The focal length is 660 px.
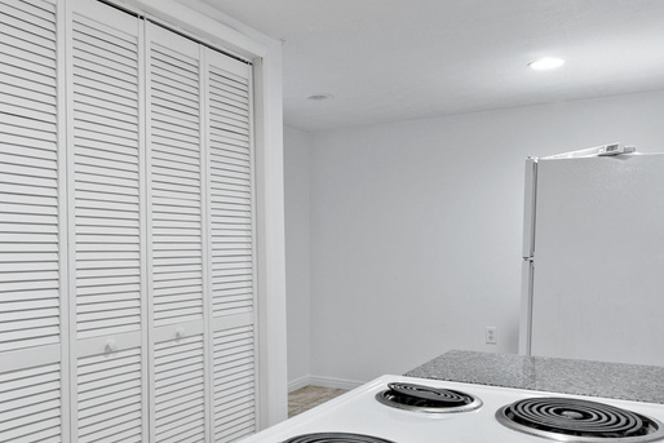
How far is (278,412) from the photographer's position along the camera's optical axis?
310 cm

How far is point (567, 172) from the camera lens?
3684 mm

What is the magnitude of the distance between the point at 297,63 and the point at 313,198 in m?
2.35

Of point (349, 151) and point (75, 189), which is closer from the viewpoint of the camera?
point (75, 189)

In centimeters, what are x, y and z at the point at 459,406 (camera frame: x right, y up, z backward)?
(25, -38, -138)

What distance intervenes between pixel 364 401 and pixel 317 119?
4179 millimetres

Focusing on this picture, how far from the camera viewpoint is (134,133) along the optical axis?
2354 millimetres

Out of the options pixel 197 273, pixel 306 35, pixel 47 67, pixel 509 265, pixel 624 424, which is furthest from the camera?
pixel 509 265

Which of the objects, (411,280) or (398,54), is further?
(411,280)

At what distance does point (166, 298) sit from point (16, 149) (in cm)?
88

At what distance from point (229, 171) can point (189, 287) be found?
588mm

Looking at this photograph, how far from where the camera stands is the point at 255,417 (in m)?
3.04

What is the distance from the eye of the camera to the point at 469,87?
456cm

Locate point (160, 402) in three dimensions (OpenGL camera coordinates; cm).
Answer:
(-66, -70, -245)

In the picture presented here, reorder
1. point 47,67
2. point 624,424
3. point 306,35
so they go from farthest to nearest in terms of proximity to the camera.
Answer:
point 306,35 > point 47,67 > point 624,424

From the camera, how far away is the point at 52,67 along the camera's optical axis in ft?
6.58

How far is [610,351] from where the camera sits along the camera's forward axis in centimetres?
356

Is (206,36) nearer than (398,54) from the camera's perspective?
Yes

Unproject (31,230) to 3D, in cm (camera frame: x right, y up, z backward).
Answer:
(-92, -3, -190)

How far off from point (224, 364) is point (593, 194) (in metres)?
2.07

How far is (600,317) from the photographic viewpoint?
3596mm

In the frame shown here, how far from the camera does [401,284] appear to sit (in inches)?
223

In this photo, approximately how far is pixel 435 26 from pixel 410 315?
9.52 feet
